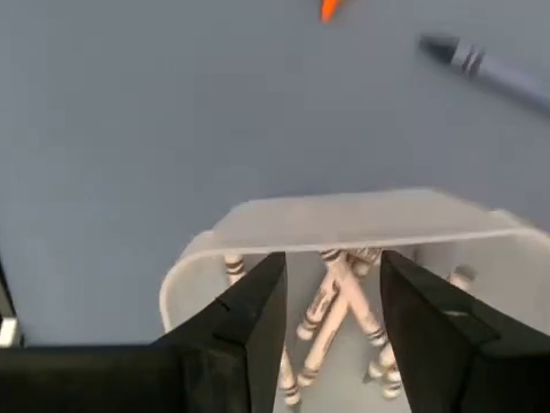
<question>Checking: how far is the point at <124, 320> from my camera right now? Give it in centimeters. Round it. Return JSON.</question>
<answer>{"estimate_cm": 21}</answer>
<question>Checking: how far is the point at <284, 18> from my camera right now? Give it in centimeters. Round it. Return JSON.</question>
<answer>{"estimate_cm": 15}</answer>
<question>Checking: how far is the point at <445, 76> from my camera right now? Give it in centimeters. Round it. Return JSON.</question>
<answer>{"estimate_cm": 15}</answer>
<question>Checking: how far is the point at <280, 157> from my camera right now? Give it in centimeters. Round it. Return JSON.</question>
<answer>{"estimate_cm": 17}</answer>
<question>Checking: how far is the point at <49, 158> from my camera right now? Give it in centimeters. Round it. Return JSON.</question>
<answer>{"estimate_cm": 17}</answer>
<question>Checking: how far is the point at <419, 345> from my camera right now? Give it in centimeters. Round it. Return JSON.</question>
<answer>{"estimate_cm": 8}</answer>
